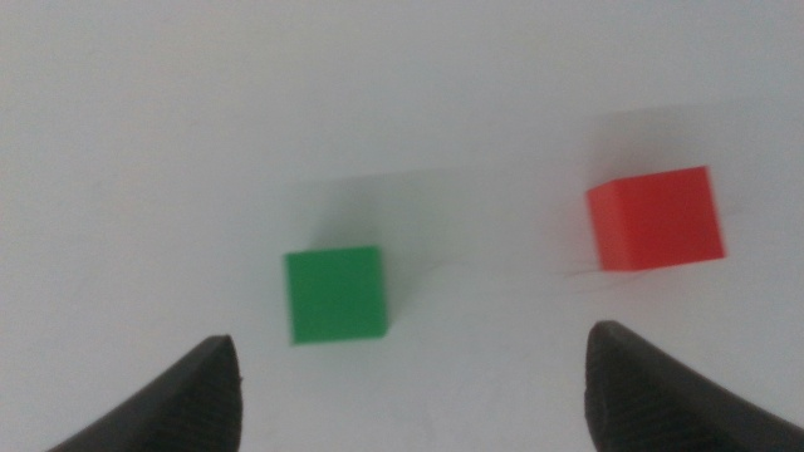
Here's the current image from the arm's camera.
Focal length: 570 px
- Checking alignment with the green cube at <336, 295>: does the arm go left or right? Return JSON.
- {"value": "left"}
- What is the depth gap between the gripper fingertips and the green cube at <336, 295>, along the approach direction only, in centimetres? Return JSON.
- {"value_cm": 16.1}
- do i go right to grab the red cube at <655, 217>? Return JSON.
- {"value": true}
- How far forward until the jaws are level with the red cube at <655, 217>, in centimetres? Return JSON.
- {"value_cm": 15.8}
